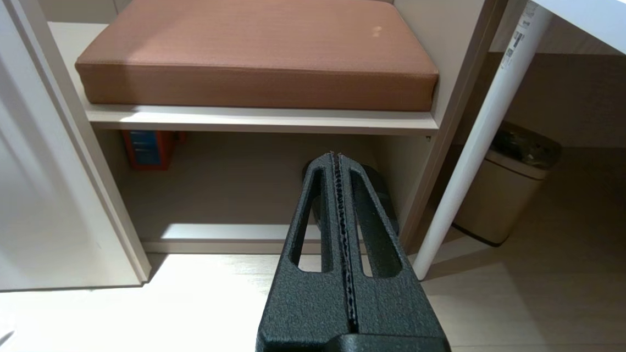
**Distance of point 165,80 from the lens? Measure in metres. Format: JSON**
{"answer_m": 0.658}

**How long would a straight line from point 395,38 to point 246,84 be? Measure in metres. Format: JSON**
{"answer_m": 0.345}

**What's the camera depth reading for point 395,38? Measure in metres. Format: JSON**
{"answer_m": 0.779}

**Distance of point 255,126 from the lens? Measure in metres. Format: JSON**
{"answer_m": 0.669}

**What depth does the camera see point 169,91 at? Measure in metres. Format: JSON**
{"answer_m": 0.673}

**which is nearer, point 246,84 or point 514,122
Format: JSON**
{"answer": "point 246,84"}

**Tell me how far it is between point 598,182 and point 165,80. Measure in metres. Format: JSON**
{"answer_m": 1.421}

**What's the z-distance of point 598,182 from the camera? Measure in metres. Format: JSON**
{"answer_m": 1.256}

